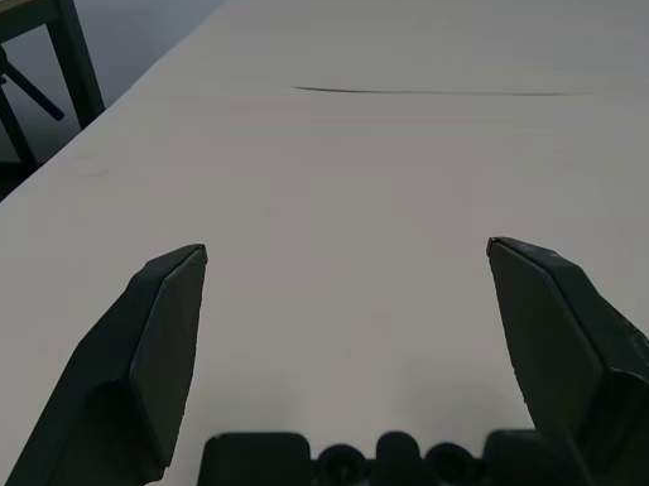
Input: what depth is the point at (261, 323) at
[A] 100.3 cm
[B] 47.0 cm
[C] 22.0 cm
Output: C
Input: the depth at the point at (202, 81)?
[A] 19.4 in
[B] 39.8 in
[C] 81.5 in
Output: A
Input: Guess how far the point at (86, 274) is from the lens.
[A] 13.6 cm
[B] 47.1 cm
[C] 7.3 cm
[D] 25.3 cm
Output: D
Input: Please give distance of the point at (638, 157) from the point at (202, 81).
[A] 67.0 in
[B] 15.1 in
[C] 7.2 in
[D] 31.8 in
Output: B
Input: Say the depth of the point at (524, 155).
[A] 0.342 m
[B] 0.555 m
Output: A
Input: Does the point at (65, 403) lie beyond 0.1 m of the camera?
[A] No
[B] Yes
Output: A
